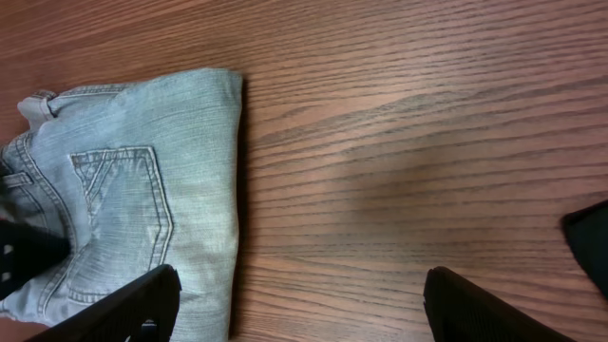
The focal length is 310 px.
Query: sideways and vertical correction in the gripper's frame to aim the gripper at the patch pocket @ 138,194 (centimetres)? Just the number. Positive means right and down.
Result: -13.4, 5.1
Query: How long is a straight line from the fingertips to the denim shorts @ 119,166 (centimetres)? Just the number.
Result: 23.1
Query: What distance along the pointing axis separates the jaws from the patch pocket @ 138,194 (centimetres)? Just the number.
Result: 14.7
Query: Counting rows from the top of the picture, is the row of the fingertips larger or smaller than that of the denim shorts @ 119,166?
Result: larger
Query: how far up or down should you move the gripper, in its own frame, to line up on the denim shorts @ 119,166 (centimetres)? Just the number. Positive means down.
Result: 3.5
